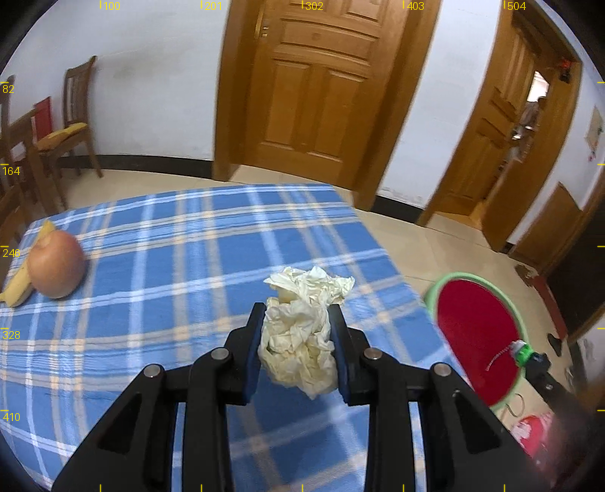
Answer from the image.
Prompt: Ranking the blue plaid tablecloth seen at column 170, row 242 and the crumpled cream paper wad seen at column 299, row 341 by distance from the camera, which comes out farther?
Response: blue plaid tablecloth

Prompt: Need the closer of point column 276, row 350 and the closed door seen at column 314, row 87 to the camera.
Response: point column 276, row 350

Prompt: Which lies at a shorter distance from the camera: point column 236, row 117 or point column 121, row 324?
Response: point column 121, row 324

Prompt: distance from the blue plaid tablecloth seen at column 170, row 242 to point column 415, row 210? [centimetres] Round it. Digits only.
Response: 143

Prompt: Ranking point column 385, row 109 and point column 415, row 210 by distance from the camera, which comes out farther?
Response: point column 415, row 210

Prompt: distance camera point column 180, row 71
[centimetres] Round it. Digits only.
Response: 83

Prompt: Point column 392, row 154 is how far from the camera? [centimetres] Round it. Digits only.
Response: 111

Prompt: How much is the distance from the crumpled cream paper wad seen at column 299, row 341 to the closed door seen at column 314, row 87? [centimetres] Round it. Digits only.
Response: 140

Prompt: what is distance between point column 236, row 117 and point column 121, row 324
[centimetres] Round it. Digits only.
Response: 129

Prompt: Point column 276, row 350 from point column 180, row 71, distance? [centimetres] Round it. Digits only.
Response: 138

